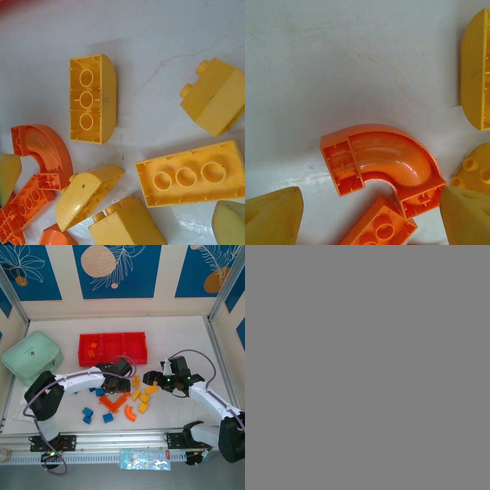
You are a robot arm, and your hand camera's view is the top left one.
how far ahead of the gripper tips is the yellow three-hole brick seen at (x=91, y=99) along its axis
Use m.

0.103

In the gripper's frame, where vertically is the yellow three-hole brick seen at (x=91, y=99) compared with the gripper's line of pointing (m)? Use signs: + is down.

-0.008

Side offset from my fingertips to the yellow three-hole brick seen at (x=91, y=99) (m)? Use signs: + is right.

-0.003

